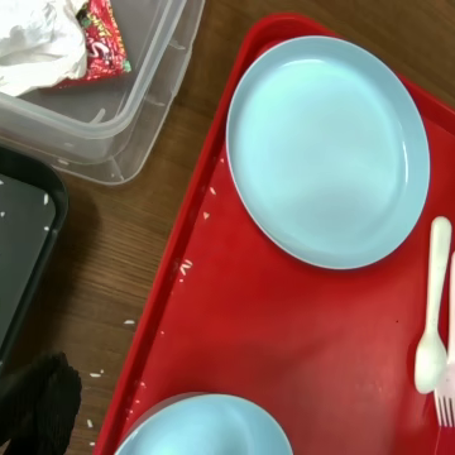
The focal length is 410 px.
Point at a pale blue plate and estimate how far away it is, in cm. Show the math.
Position in the image: (329, 145)
Endpoints: (291, 41), (365, 264)
Size in the image = sqrt((365 - 291)^2 + (264 - 41)^2) = 235 px
True size: about 18.7 cm
Depth = focal length * true size / size in the image = 410 * 18.7 / 235 = 32.6 cm
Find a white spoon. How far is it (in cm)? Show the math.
Position in the image: (430, 358)
Endpoints: (427, 394), (446, 219)
Size in the image = sqrt((446 - 427)^2 + (394 - 219)^2) = 176 px
True size: about 15.8 cm
Depth = focal length * true size / size in the image = 410 * 15.8 / 176 = 36.8 cm
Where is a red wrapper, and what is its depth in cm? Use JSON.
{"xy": [106, 63], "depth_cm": 25.7}
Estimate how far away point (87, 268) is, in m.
0.267
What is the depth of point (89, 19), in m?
0.253
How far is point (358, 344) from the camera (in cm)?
34.0
